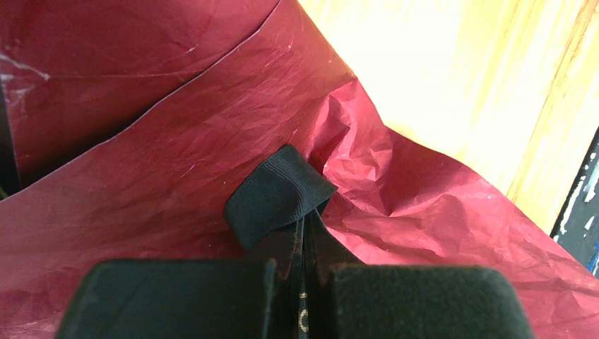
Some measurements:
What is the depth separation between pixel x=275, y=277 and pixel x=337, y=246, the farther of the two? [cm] 5.4
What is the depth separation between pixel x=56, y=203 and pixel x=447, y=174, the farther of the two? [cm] 3.8
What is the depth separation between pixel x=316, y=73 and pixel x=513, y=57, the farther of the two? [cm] 4.3
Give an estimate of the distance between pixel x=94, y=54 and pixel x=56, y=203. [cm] 5.7
